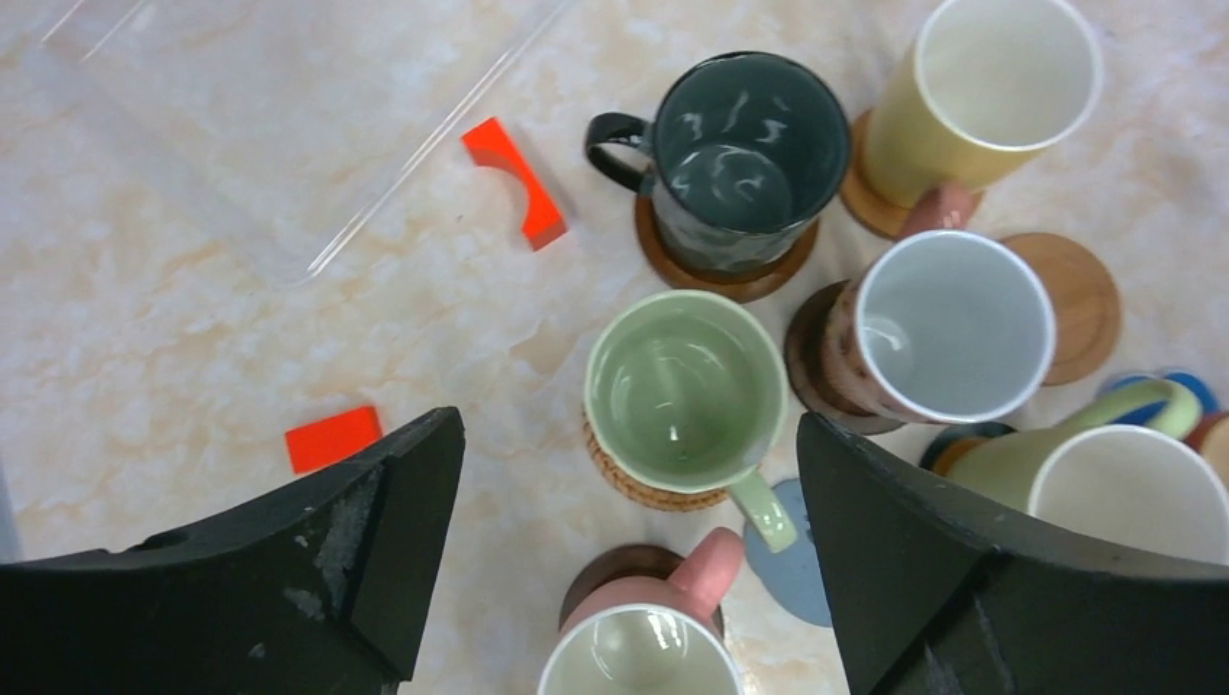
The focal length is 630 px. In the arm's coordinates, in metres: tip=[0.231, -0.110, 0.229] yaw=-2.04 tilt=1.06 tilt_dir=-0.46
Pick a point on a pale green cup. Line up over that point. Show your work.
Pale green cup: pixel (684, 377)
Where the gripper would land: (633, 448)
Offset right in the image ≈ 0.028 m
Offset up in the image ≈ 0.041 m
Image right, in the arm's axes = (cos(yaw), sin(yaw)) = (cos(-2.04), sin(-2.04)) = (-0.452, -0.892)
Image up, in the arm's axes = (-sin(yaw), cos(yaw)) = (0.892, -0.452)
Move = offset right × image right + offset up × image up = 0.028 × (-0.452, -0.892) + 0.041 × (0.892, -0.452) = (0.024, -0.044) m
New position = tip + move = (0.231, -0.110) + (0.024, -0.044) = (0.255, -0.154) m
Length of the move = √(0.024² + (-0.044)²) = 0.050 m
Already lined up (within 0.02 m)? 0.050 ≥ 0.02, so no
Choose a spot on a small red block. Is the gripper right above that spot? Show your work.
Small red block: pixel (322, 442)
Where the gripper would land: (633, 448)
Offset right in the image ≈ -0.175 m
Offset up in the image ≈ 0.004 m
Image right, in the arm's axes = (cos(yaw), sin(yaw)) = (cos(-2.04), sin(-2.04)) = (-0.452, -0.892)
Image up, in the arm's axes = (-sin(yaw), cos(yaw)) = (0.892, -0.452)
Move = offset right × image right + offset up × image up = -0.175 × (-0.452, -0.892) + 0.004 × (0.892, -0.452) = (0.083, 0.154) m
New position = tip + move = (0.231, -0.110) + (0.083, 0.154) = (0.314, 0.044) m
Length of the move = √(0.083² + 0.154²) = 0.175 m
Lined up (within 0.02 m)? 0.175 ≥ 0.02, so no
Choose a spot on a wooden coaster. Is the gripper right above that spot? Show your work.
Wooden coaster: pixel (1077, 281)
Where the gripper would land: (633, 448)
Offset right in the image ≈ 0.259 m
Offset up in the image ≈ 0.098 m
Image right, in the arm's axes = (cos(yaw), sin(yaw)) = (cos(-2.04), sin(-2.04)) = (-0.452, -0.892)
Image up, in the arm's axes = (-sin(yaw), cos(yaw)) = (0.892, -0.452)
Move = offset right × image right + offset up × image up = 0.259 × (-0.452, -0.892) + 0.098 × (0.892, -0.452) = (-0.030, -0.275) m
New position = tip + move = (0.231, -0.110) + (-0.030, -0.275) = (0.201, -0.385) m
Length of the move = √((-0.030)² + (-0.275)²) = 0.277 m
Lined up (within 0.02 m)? 0.277 ≥ 0.02, so no
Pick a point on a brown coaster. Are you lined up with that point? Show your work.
Brown coaster: pixel (881, 216)
Where the gripper would land: (633, 448)
Offset right in the image ≈ 0.146 m
Offset up in the image ≈ 0.137 m
Image right, in the arm's axes = (cos(yaw), sin(yaw)) = (cos(-2.04), sin(-2.04)) = (-0.452, -0.892)
Image up, in the arm's axes = (-sin(yaw), cos(yaw)) = (0.892, -0.452)
Move = offset right × image right + offset up × image up = 0.146 × (-0.452, -0.892) + 0.137 × (0.892, -0.452) = (0.056, -0.192) m
New position = tip + move = (0.231, -0.110) + (0.056, -0.192) = (0.287, -0.302) m
Length of the move = √(0.056² + (-0.192)²) = 0.200 m
Lined up (within 0.02 m)? 0.200 ≥ 0.02, so no
